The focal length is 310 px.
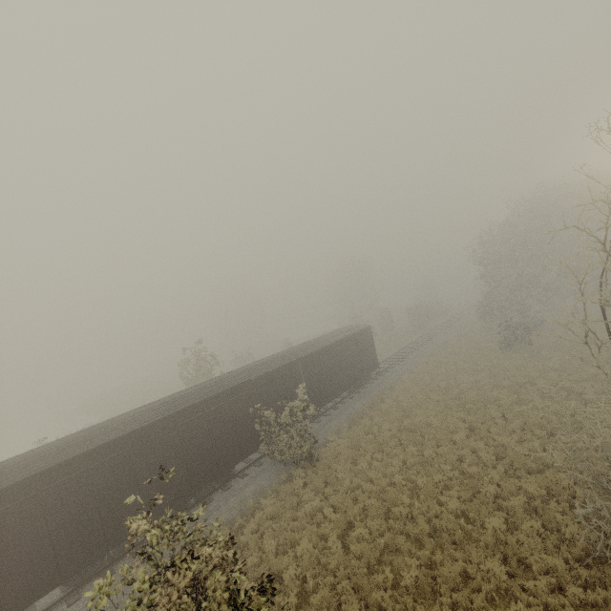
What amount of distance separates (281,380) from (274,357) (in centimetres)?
198

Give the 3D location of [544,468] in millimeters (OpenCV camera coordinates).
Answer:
(9706, 6606, 12398)

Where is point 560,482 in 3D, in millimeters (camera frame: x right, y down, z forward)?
(9620, 6671, 11508)

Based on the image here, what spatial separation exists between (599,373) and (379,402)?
13915 mm

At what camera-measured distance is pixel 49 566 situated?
9578 mm

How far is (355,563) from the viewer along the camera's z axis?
9.86 meters

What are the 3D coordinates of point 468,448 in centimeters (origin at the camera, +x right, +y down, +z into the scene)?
(783, 686, 1469)

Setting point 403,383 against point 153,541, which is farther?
point 403,383

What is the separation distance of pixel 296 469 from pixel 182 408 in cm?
696

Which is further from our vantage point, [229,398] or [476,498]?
[229,398]

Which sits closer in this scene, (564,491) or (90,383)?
(564,491)

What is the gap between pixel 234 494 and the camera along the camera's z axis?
14.6m

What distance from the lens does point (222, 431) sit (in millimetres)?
14570

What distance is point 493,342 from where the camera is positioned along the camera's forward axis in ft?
103

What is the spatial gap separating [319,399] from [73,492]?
510 inches

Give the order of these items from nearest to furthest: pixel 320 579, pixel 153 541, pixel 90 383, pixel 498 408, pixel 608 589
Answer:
pixel 153 541 < pixel 608 589 < pixel 320 579 < pixel 498 408 < pixel 90 383

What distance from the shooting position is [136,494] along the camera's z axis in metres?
11.6

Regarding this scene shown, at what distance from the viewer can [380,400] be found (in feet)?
75.0

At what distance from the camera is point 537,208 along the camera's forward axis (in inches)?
1364

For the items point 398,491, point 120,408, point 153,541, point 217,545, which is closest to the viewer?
point 153,541

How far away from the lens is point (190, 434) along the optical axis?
44.0ft
